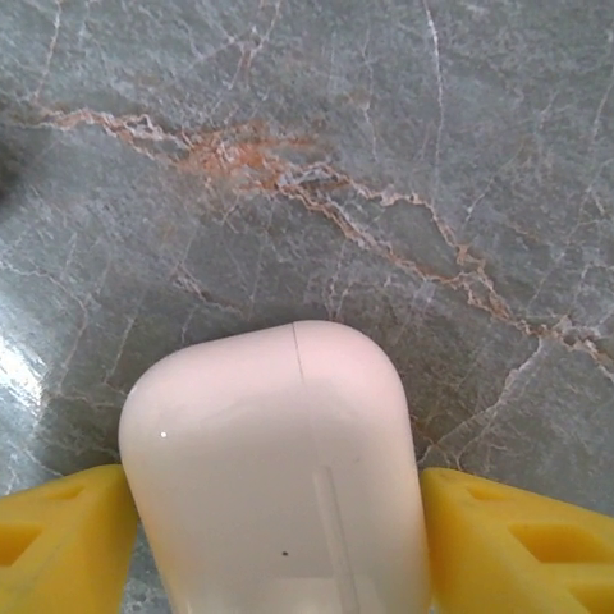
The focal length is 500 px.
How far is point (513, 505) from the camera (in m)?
0.07
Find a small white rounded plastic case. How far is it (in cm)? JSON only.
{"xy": [265, 440], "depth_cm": 7.1}
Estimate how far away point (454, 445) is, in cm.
9.3
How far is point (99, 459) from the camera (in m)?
0.09
